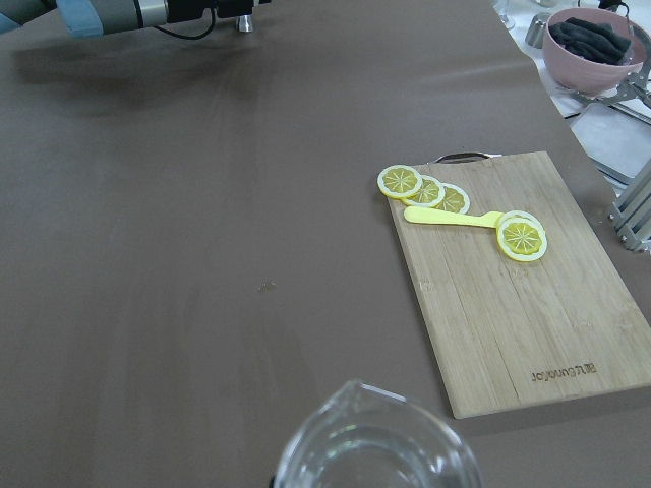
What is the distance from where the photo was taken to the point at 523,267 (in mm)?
552

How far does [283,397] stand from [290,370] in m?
0.028

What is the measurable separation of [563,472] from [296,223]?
1.282 ft

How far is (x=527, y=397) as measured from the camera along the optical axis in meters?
0.466

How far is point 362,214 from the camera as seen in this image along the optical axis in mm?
614

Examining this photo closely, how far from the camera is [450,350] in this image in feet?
1.614

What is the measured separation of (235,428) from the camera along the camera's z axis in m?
0.458

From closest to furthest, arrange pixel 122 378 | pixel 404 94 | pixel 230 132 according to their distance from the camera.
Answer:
pixel 122 378
pixel 230 132
pixel 404 94

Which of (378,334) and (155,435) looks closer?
(155,435)

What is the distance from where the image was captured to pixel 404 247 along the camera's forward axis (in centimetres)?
57.1

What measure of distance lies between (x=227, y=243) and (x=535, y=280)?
368mm

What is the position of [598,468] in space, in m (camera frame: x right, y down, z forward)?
(0.258, 0.215, 0.445)

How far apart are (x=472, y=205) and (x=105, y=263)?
0.458 meters

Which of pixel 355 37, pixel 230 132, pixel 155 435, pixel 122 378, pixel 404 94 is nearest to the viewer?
pixel 155 435

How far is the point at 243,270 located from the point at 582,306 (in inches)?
15.27

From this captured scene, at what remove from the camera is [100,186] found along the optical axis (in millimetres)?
629

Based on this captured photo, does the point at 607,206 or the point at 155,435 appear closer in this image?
the point at 155,435

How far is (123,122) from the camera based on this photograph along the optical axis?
70.2cm

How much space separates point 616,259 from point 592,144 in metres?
0.304

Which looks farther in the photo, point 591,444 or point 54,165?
point 54,165

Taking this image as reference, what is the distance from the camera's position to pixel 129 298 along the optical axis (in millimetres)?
536

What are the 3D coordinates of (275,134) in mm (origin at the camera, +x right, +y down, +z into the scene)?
(-76, -159, 695)

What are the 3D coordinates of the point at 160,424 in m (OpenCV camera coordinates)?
(-0.162, 0.178, 0.458)
